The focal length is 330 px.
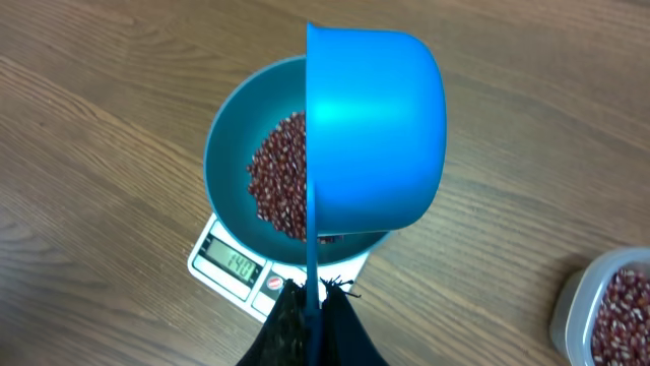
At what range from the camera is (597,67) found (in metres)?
0.35

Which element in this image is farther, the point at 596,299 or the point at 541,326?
the point at 541,326

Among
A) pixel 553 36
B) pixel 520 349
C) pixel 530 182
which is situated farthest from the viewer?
pixel 553 36

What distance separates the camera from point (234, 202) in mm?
278

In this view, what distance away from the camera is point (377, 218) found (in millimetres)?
105

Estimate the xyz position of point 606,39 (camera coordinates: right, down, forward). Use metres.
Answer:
(0.307, -0.154, 0.353)

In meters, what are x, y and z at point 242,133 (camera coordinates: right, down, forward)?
(-0.072, -0.043, 0.297)

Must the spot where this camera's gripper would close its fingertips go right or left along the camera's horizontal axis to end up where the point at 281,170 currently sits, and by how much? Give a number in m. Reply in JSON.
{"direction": "left", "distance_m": 0.036}

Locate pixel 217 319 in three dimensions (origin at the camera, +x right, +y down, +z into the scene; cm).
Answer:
(-10.4, 13.8, 32.8)

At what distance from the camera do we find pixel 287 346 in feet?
0.20

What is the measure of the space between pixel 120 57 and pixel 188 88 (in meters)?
0.11

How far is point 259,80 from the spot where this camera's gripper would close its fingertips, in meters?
0.22

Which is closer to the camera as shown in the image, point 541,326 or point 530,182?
point 541,326

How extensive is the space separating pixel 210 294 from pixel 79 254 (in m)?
0.16

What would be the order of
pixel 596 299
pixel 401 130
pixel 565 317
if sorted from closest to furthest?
pixel 401 130
pixel 596 299
pixel 565 317

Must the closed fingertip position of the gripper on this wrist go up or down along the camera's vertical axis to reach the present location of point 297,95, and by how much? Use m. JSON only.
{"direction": "up", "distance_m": 0.114}

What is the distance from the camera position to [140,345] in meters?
0.33

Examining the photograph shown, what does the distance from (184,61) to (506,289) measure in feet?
1.43

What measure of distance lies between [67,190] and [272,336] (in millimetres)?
429

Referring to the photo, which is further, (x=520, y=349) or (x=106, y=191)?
(x=106, y=191)

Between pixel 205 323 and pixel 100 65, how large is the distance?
0.35 metres

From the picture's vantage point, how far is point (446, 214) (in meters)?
0.33

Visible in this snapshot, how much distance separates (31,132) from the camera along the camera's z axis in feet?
1.34

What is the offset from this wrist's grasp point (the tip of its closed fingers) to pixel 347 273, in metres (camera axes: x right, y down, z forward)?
(0.024, 0.050, 0.209)

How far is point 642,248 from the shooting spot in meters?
0.23

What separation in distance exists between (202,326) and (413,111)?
1.049ft

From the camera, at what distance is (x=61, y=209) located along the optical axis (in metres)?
0.38
